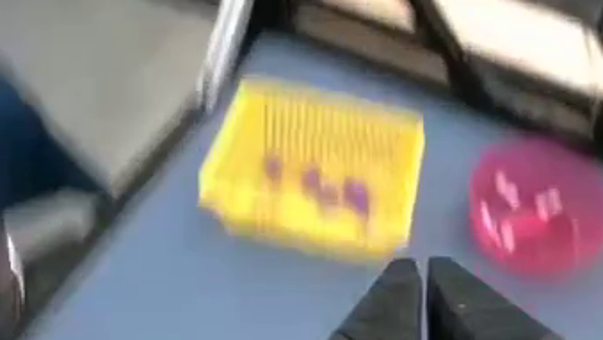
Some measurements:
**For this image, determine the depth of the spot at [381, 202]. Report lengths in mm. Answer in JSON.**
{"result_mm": 481}

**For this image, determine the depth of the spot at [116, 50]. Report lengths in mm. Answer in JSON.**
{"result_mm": 1749}

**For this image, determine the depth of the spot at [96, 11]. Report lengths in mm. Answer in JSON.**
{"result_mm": 1842}

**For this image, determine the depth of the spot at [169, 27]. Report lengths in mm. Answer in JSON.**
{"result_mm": 1818}

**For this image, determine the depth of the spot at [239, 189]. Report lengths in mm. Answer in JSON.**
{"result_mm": 451}

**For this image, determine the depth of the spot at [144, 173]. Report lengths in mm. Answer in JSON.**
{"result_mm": 500}

